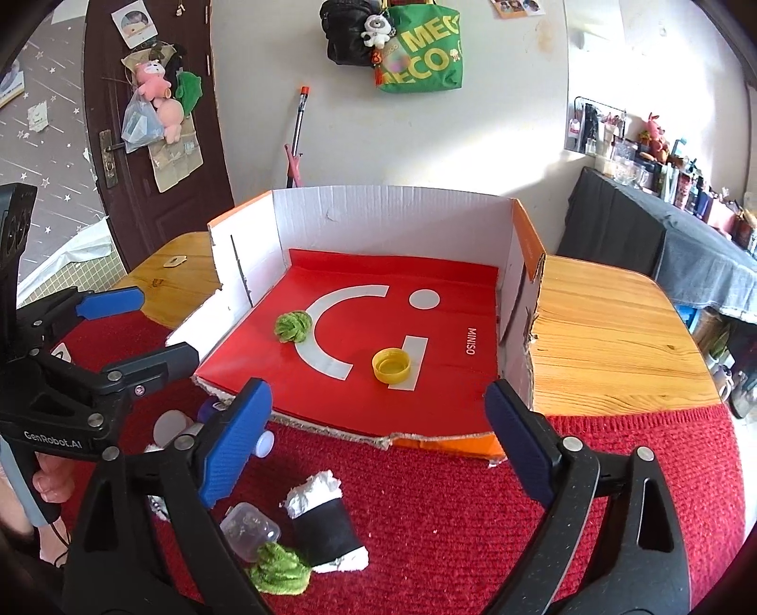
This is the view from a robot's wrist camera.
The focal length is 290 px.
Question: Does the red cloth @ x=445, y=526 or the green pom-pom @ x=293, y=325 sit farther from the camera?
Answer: The green pom-pom, by depth.

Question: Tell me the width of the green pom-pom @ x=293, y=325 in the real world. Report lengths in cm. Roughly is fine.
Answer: Maybe 3 centimeters.

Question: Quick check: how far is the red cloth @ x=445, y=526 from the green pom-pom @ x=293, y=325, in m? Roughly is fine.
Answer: I'd say 0.20 meters.

